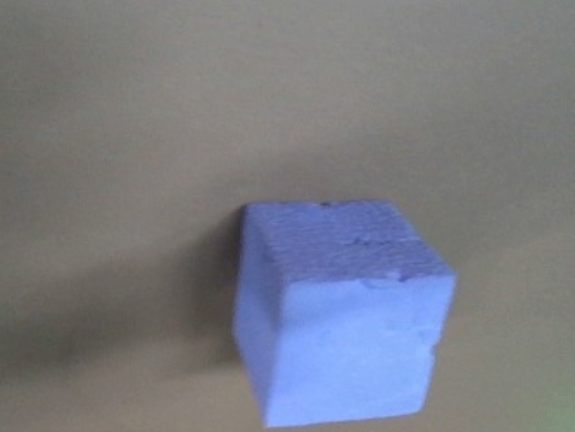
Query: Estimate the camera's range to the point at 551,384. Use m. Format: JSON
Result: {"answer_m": 0.341}
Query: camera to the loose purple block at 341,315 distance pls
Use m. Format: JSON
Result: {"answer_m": 0.214}
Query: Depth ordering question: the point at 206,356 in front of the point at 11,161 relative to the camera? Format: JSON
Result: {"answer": false}
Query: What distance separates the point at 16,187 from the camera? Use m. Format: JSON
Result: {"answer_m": 0.227}
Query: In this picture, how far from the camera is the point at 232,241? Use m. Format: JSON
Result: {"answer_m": 0.257}
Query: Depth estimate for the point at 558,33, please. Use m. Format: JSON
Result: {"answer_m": 0.251}
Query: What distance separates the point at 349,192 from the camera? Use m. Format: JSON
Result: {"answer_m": 0.261}
